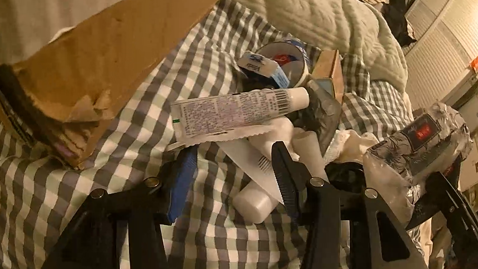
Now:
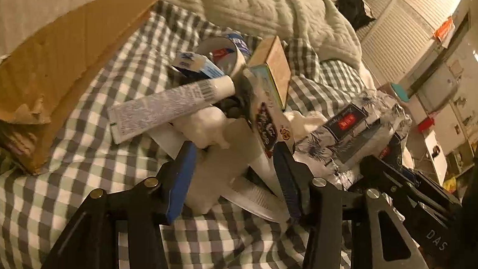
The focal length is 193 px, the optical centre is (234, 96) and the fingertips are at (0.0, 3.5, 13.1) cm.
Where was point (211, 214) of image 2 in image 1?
[263, 224]
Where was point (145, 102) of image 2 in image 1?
[215, 104]
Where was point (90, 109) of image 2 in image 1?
[151, 102]
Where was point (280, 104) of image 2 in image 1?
[337, 120]
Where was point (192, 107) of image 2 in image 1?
[265, 117]
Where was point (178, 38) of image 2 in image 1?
[238, 37]
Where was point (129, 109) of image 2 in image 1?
[196, 109]
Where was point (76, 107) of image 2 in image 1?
[133, 96]
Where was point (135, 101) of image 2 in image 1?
[203, 100]
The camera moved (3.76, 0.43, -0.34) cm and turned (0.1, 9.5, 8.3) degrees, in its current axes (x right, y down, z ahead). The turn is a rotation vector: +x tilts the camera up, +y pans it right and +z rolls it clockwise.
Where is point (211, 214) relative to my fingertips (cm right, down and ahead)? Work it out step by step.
In image 1: (263, 224)
Lens distortion: too large to triangulate
Depth: about 14.8 cm
Right of the camera: about -2.0 cm
Down from the camera: about 10.5 cm
Offset = (right, down, depth) - fingertips = (-2.0, 10.5, 14.8) - (0.0, 3.5, 13.1) = (-2.0, 7.0, 1.7) cm
Between the fingers? no
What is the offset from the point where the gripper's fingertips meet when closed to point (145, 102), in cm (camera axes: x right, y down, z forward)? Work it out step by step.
In image 1: (215, 104)
Lens distortion: too large to triangulate
Depth: about 15.2 cm
Right of the camera: about -7.6 cm
Down from the camera: about 0.5 cm
Offset = (right, down, depth) - fingertips = (-7.6, 0.5, 15.2) - (0.0, 3.5, 13.1) = (-7.6, -3.0, 2.1) cm
Between the fingers? no
